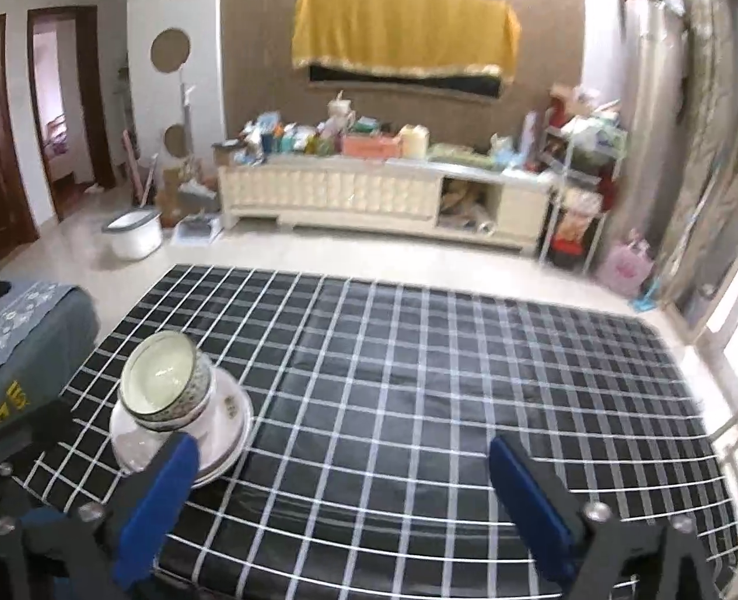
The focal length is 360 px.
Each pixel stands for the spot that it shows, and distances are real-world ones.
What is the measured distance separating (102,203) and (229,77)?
172.9 centimetres

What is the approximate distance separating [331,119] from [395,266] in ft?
2.627

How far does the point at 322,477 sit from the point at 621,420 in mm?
469

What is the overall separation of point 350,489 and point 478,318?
396 millimetres

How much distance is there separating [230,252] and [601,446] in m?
1.676

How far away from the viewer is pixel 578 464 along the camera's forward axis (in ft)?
1.258

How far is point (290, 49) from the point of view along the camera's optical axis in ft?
5.240

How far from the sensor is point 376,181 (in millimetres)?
1685

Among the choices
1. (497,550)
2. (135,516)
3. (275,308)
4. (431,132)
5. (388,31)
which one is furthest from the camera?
(431,132)

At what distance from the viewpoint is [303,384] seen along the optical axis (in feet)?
1.567

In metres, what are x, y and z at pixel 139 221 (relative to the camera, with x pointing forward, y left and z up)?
(1.484, 1.132, 0.423)

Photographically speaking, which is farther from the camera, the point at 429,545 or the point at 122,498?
the point at 429,545

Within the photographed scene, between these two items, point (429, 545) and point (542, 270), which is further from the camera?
point (542, 270)

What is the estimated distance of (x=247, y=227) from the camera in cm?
188.5

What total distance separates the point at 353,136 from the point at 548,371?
1.425 meters

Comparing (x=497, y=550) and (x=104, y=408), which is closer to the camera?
(x=497, y=550)

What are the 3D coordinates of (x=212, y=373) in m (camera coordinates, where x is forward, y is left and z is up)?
(0.344, 0.164, -0.076)

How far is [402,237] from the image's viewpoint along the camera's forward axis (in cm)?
187.2

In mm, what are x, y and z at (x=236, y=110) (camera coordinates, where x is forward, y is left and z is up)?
(1826, 765, 1159)

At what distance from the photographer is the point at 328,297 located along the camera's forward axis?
65.3cm

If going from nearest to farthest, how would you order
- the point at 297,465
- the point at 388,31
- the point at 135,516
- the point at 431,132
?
the point at 135,516 → the point at 297,465 → the point at 388,31 → the point at 431,132

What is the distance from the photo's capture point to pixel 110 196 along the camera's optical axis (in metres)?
2.553

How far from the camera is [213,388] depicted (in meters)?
0.339
